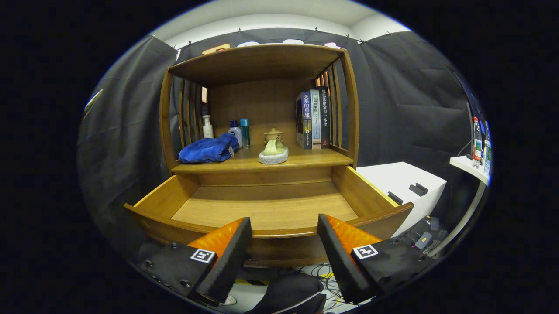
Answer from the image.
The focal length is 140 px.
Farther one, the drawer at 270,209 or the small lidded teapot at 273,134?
small lidded teapot

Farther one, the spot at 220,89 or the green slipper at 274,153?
spot at 220,89

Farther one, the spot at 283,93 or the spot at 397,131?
spot at 397,131

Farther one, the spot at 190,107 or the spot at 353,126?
spot at 190,107

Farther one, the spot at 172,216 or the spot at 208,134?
spot at 208,134

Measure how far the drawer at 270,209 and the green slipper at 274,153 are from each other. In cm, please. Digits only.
17.6

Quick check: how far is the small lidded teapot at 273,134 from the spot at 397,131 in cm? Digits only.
111.4

